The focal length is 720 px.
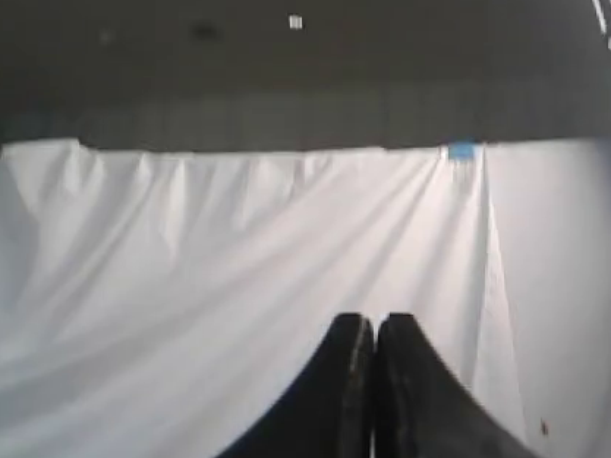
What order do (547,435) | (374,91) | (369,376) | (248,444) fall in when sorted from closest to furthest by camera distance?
(248,444)
(369,376)
(547,435)
(374,91)

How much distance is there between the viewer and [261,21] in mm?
1800

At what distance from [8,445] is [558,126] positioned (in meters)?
1.456

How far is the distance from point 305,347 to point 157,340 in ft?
0.824

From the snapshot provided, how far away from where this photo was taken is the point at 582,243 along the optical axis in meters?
1.250

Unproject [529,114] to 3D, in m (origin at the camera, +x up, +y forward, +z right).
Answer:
(0.308, 1.899, 0.604)

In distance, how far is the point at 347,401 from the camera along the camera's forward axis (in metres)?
0.087

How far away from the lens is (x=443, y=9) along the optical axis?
1682 millimetres

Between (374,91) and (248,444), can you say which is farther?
(374,91)

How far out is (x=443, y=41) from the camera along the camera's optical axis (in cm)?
180.1

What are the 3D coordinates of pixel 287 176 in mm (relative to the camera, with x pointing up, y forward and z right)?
(95, 1301, -31)

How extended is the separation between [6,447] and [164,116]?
1.172 m

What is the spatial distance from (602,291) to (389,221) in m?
0.396

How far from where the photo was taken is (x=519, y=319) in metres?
1.235

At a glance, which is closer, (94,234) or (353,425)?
(353,425)

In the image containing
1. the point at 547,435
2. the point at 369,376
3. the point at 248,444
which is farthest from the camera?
the point at 547,435

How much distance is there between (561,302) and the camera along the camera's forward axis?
1239 mm

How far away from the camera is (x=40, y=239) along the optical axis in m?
1.285

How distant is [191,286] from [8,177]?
0.372 metres

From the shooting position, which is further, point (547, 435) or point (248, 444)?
point (547, 435)

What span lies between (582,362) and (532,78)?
37.48 inches

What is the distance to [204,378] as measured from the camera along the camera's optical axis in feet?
4.072

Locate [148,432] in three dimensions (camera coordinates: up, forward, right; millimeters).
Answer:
(-334, 1234, -255)
